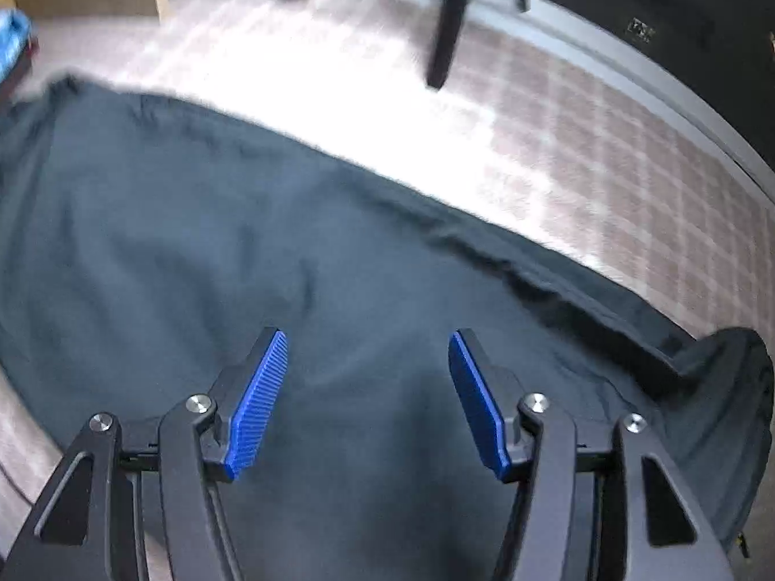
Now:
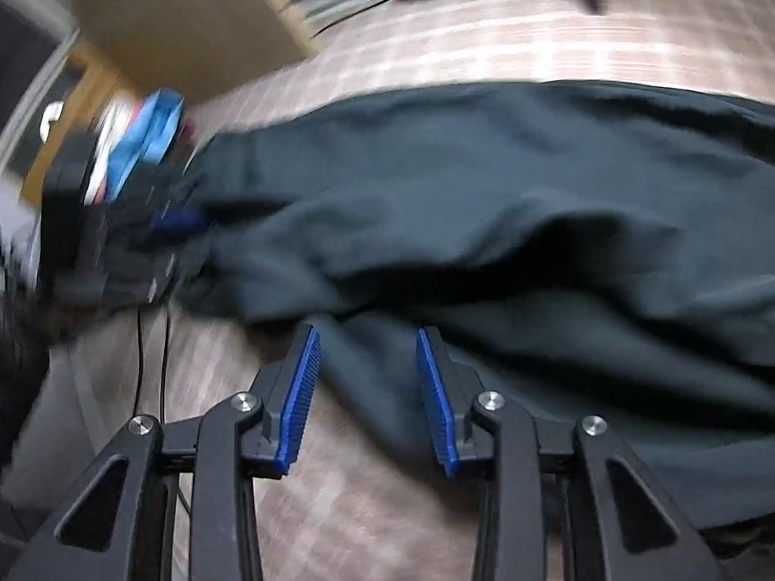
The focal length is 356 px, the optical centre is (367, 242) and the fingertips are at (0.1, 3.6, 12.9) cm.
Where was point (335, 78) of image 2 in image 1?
[164, 55]
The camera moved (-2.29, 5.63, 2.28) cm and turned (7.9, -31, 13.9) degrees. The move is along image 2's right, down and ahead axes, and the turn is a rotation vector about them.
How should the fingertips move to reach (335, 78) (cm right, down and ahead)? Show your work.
In image 1: (164, 55)
Lens distortion: too large to triangulate
Estimated depth ~ 29.8 cm
Right of the camera ~ -2.8 cm
Down from the camera ~ -14.9 cm
Offset = (right, down, depth) - fingertips = (-2.8, -14.9, 29.8) - (0.1, 3.6, 12.9) = (-2.9, -18.5, 16.9) cm
Would the fingertips close on that exact spot? no
